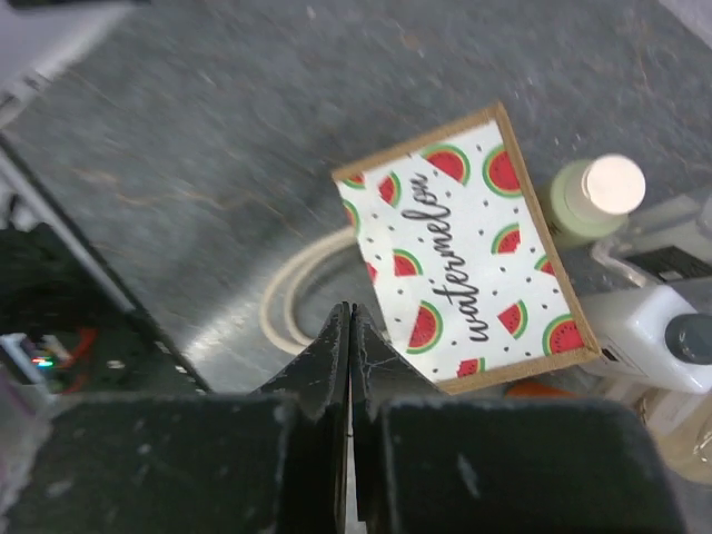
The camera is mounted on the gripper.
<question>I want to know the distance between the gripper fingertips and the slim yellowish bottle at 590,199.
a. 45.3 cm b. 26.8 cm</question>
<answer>b.</answer>
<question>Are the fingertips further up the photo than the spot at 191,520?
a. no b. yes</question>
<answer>b.</answer>
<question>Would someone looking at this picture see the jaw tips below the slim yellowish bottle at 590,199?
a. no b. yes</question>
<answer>b.</answer>
